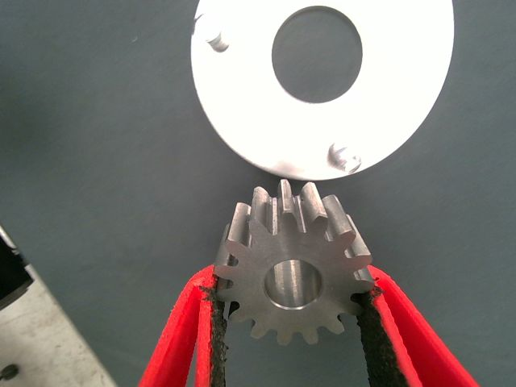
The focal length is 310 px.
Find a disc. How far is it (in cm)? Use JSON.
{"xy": [296, 139], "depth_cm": 18.3}
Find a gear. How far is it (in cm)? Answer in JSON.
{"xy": [291, 273], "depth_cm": 9.1}
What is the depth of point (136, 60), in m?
0.18
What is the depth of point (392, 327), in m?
0.07
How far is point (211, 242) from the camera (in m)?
0.21
